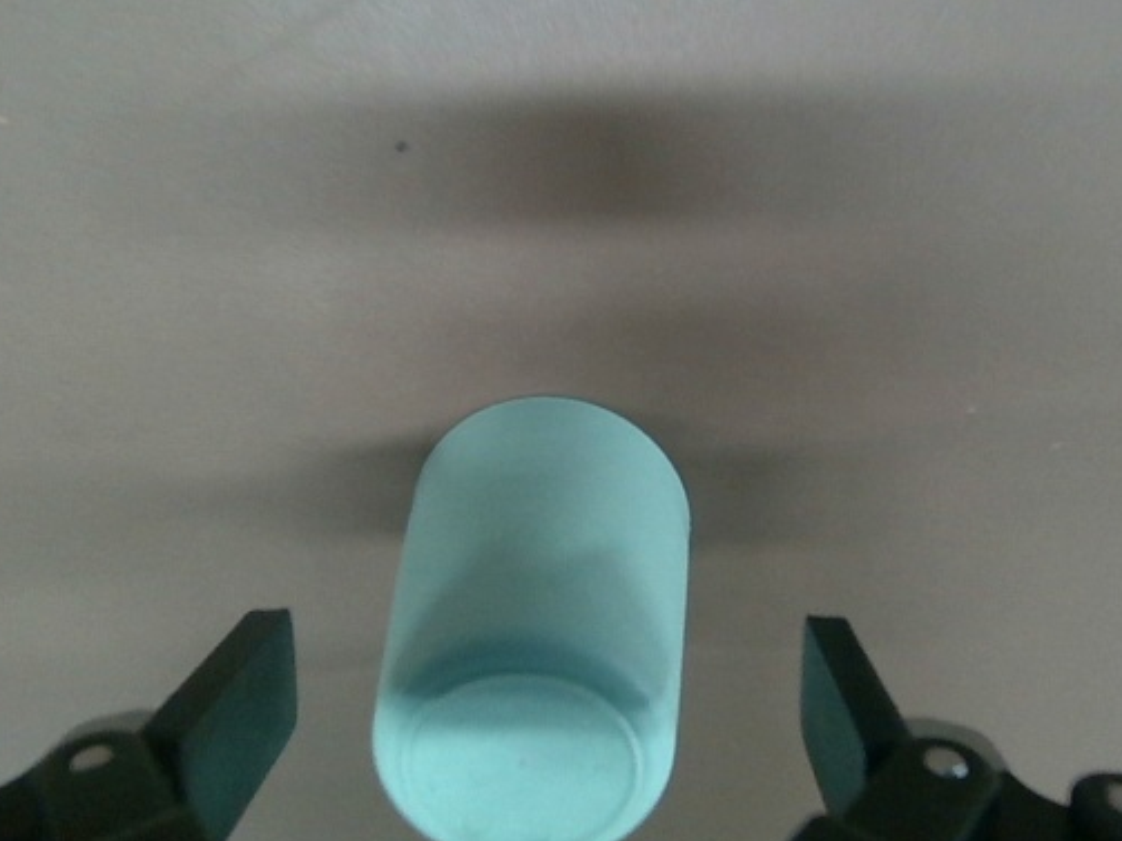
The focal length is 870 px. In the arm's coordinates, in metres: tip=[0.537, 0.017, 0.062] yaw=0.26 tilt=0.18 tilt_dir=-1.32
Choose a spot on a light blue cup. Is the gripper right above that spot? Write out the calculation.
Light blue cup: pixel (532, 665)
Spot straight below the gripper: (557, 636)
Error right in the image ≈ -0.003 m
Error up in the image ≈ 0.008 m (as if seen from straight overhead; perspective puts the point's pixel below the landing spot)
Image right, in the arm's axes = (cos(yaw), sin(yaw)) = (cos(0.26), sin(0.26)) = (0.966, 0.257)
Image up, in the arm's axes = (-sin(yaw), cos(yaw)) = (-0.257, 0.966)
Move = error right × image right + error up × image up = -0.003 × (0.966, 0.257) + 0.008 × (-0.257, 0.966) = (-0.005, 0.007) m
Target = tip + move = (0.537, 0.017) + (-0.005, 0.007) = (0.532, 0.024) m
Distance to move = √((-0.005)² + 0.007²) = 0.009 m
Lined up (within 0.02 m)? 0.009 < 0.02, so yes
